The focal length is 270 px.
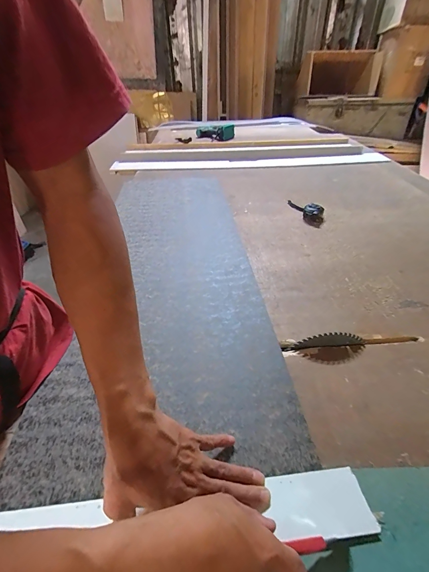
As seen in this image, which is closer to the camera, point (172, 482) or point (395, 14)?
point (172, 482)

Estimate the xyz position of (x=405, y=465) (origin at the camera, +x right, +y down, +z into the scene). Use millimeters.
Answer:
(235, 221, 338)

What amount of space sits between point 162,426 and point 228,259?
1.483 ft

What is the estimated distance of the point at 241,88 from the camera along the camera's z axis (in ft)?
7.191

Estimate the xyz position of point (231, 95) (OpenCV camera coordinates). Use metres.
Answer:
(0.134, -1.535, 2.218)

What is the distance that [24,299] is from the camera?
0.393 metres

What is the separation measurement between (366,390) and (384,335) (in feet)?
0.427

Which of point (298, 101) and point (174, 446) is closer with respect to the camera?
point (174, 446)

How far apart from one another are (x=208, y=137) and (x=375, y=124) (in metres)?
1.185

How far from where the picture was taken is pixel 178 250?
2.398 ft

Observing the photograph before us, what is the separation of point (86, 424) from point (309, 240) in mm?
652

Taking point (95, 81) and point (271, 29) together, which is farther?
point (271, 29)

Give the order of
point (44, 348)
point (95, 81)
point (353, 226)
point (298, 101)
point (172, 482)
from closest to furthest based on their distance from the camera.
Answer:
point (95, 81) → point (172, 482) → point (44, 348) → point (353, 226) → point (298, 101)

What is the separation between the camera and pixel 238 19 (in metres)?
2.027

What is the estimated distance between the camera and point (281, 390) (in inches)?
16.22

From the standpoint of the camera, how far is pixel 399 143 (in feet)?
6.094

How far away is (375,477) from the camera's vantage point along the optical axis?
0.325m

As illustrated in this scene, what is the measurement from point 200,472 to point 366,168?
4.190ft

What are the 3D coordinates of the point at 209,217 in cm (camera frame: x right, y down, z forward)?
(-1.6, -21.4, 86.2)

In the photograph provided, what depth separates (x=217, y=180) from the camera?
1.035m

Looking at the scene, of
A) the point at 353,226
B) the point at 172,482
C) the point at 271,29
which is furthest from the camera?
the point at 271,29

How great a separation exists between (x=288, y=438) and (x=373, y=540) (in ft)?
0.392

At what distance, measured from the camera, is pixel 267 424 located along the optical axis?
1.237 feet
